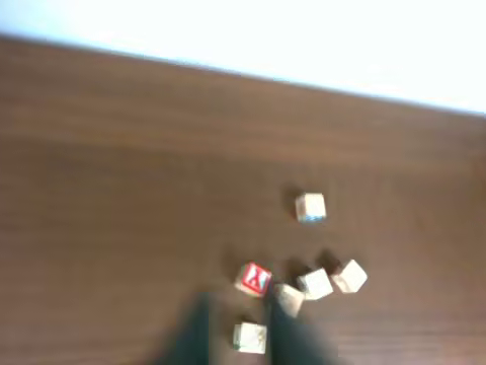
(1) To grasp the red-faced cube near column 253, row 280, what opening width is needed (inches)?
Solution: Approx. 1.5 inches.
(2) What depth does the camera see the red-faced cube near column 253, row 280 at (inches)?
Solution: Approx. 15.6 inches.
